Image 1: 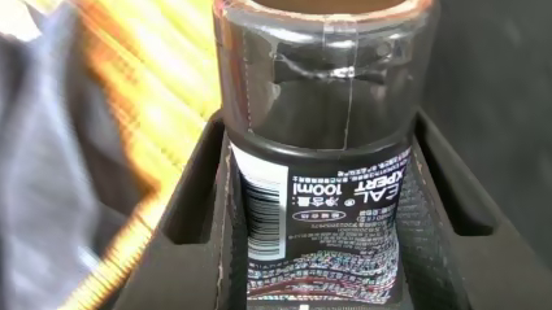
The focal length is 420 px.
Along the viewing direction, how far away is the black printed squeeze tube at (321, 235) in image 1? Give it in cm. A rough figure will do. 10
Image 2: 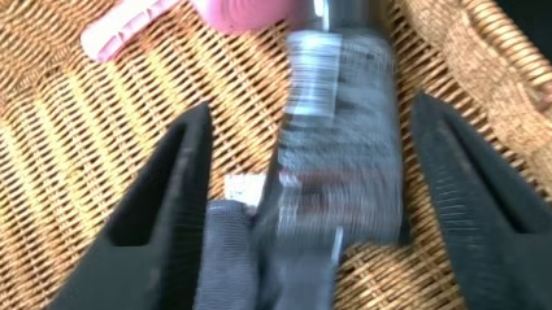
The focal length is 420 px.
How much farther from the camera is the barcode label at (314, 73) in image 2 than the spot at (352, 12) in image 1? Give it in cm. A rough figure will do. 11
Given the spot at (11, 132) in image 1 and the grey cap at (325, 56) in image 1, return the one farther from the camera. spot at (11, 132) in image 1
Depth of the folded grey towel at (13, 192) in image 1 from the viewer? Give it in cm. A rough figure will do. 21
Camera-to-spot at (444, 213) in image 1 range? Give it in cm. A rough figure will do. 8
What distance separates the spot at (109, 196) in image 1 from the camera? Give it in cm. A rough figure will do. 23
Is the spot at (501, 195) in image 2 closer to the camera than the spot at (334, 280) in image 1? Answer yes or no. yes
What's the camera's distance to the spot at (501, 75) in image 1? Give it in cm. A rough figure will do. 24
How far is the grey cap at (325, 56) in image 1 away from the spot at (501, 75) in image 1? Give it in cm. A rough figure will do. 21
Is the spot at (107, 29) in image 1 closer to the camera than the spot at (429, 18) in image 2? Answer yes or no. no
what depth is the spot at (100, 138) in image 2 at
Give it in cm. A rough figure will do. 26
